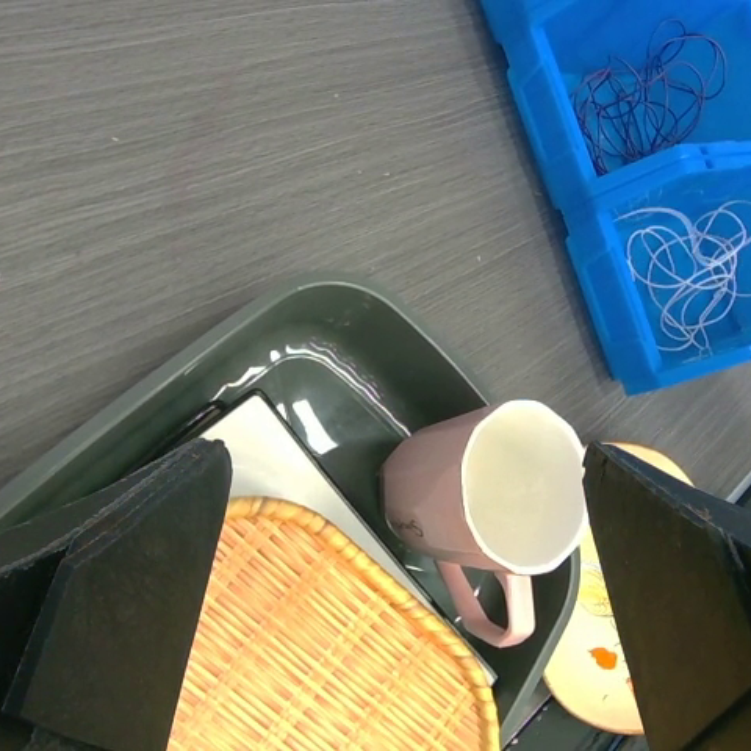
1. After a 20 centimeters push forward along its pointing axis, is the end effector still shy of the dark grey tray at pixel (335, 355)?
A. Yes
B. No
B
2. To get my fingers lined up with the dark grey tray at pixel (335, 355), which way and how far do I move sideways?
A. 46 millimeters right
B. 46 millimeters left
B
